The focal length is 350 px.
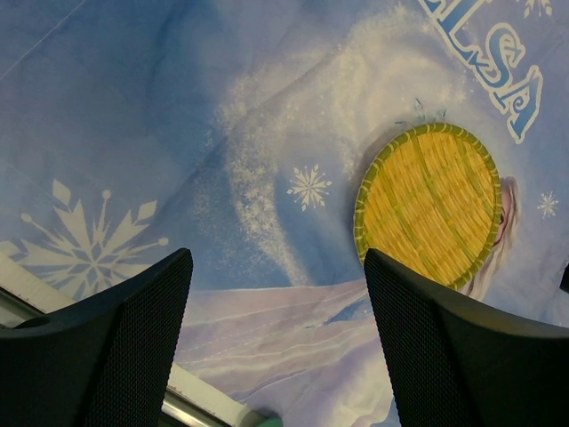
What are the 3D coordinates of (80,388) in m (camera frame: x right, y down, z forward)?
(-0.040, 0.034, 0.068)

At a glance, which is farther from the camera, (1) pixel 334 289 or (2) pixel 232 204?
(1) pixel 334 289

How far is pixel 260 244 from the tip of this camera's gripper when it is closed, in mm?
157

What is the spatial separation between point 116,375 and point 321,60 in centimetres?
28.7

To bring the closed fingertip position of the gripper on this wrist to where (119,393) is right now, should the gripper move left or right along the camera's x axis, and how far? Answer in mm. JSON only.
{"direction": "left", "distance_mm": 37}

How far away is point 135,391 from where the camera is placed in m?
0.092

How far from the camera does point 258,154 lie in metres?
0.293

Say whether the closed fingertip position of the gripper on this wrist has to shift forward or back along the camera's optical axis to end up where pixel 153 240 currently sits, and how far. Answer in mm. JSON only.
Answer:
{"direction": "forward", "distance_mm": 126}

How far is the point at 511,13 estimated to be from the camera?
363mm

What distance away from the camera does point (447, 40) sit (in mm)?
341

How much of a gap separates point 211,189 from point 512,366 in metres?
0.252

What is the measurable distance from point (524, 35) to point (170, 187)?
15.76 inches

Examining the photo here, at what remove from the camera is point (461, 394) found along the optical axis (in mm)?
73

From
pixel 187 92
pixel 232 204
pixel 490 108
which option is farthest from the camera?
pixel 490 108

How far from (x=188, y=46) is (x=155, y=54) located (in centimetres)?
2.6

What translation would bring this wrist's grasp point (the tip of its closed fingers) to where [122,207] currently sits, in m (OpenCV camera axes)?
(-0.121, -0.024, 0.116)

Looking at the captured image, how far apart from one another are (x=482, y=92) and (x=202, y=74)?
0.287 m

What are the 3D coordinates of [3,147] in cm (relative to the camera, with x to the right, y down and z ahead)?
(-19.3, -4.7, 23.6)

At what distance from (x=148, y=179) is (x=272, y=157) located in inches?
3.98

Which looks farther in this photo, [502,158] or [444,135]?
[502,158]

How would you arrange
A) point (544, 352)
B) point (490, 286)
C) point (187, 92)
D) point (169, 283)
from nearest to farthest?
point (544, 352), point (169, 283), point (187, 92), point (490, 286)

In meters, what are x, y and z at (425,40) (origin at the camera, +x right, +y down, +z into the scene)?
(0.135, -0.168, 0.333)

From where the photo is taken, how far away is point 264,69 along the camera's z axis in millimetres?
286

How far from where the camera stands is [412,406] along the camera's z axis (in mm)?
100

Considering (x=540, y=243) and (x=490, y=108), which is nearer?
(x=490, y=108)

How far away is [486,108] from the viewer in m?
0.366

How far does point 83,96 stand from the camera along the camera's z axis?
247 mm
